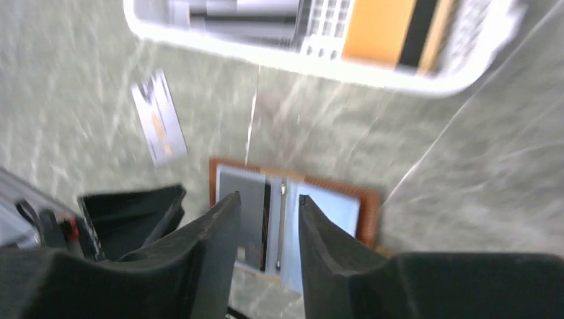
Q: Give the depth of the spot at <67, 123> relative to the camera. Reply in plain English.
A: The distance from the camera to the spot at <67, 123> is 40.8 centimetres.
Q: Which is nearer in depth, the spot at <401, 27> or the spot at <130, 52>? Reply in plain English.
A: Depth-wise, of the spot at <401, 27> and the spot at <130, 52>, the nearer is the spot at <401, 27>.
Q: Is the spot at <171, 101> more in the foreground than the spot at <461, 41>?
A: No
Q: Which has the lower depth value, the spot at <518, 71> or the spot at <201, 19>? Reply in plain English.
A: Of the spot at <518, 71> and the spot at <201, 19>, the one in front from the camera's view is the spot at <518, 71>.
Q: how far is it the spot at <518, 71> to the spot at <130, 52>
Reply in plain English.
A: The spot at <518, 71> and the spot at <130, 52> sit about 33.7 centimetres from each other.
